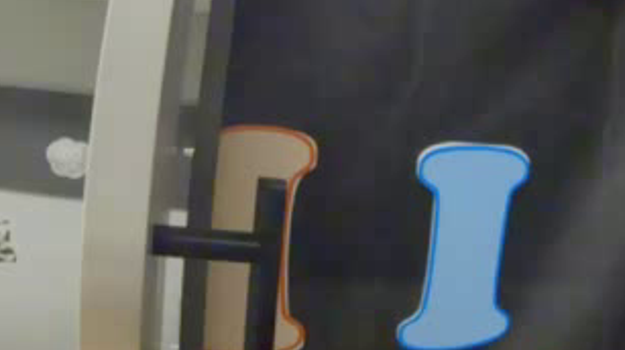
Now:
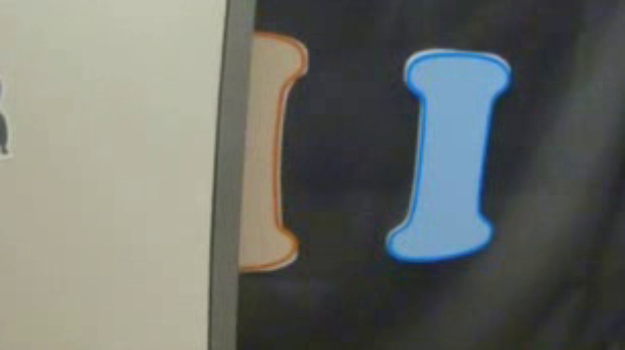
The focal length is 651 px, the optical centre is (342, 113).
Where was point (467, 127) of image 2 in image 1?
[483, 219]
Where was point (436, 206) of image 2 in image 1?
[450, 297]
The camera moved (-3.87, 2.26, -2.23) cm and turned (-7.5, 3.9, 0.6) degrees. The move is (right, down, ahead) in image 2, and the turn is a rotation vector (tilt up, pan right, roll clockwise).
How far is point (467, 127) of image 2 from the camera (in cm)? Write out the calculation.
In image 1: (483, 219)
Lens distortion: too large to triangulate
Estimated depth ~ 84.2 cm
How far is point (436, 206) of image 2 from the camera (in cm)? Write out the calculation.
In image 1: (450, 297)
Lens distortion: too large to triangulate
Estimated depth ~ 84.3 cm
